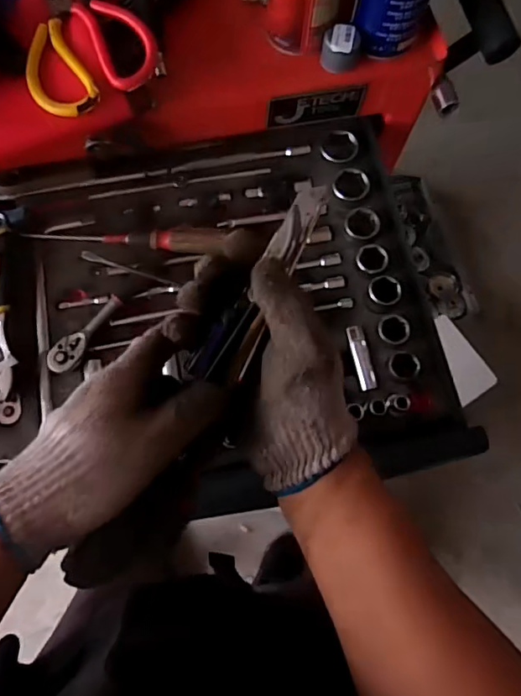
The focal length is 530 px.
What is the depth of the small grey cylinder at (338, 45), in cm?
49.9
